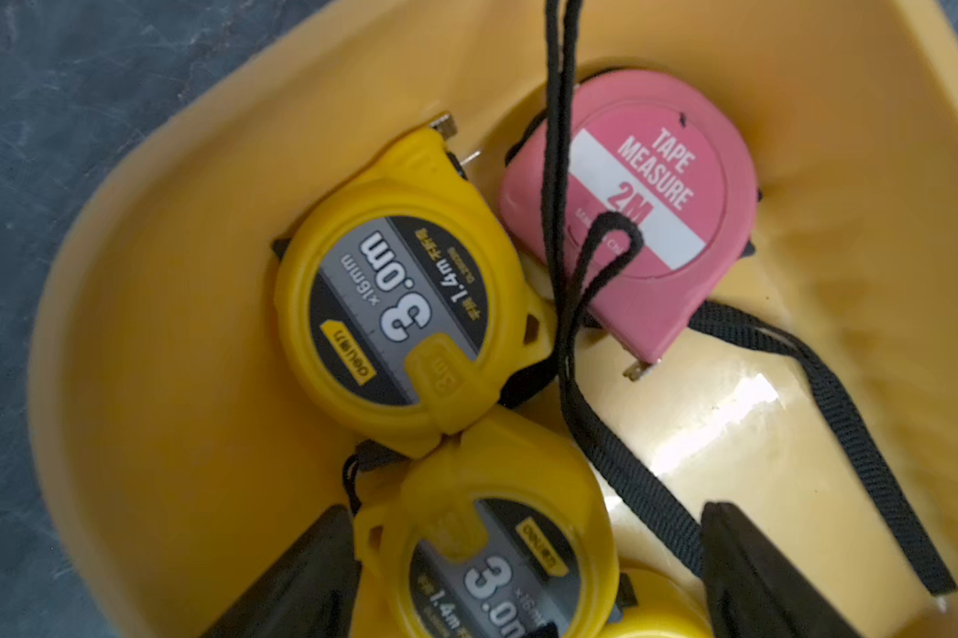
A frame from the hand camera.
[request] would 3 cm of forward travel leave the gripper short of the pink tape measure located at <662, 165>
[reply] Yep
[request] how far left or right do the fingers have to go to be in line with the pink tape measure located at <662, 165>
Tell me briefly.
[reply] Maybe 3.4 cm to the right.
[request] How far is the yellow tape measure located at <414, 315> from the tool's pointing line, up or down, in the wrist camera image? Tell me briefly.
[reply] Go 3.4 cm up.
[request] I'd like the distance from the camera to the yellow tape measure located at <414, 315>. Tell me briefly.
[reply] That's 10.2 cm.
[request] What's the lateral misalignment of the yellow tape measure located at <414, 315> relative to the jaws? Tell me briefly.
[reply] Approximately 2.4 cm to the left.
